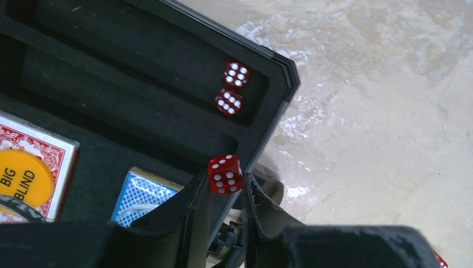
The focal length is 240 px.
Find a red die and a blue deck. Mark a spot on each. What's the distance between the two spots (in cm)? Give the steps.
Red die: at (225, 174), depth: about 13.3 cm
Blue deck: at (139, 192), depth: about 18.3 cm
Gap across the image: about 7.2 cm
Depth gap = 18.3 - 13.3 = 5.0 cm
Straight-line distance = sqrt(gap across the image^2 + depth gap^2) = sqrt(7.2^2 + 5.0^2) = 8.8 cm
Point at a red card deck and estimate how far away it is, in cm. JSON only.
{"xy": [42, 146], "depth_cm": 17.1}
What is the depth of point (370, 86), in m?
0.224
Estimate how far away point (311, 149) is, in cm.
24.3
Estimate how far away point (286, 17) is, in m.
0.204
